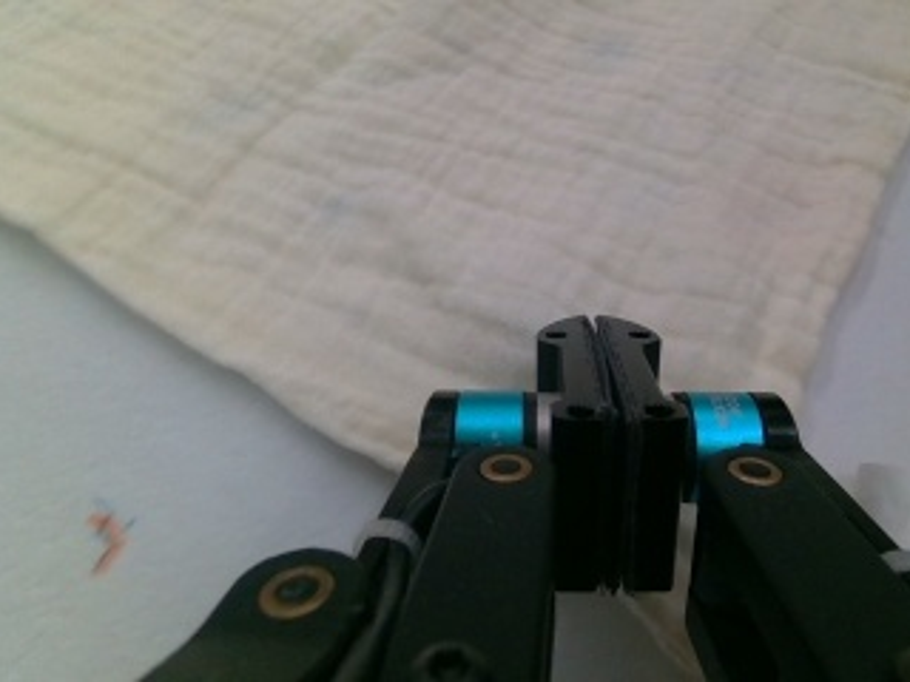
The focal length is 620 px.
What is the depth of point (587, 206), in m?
0.14
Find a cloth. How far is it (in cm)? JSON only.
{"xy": [362, 183], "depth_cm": 14.6}
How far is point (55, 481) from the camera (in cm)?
11.3
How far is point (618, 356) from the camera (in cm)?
9.1
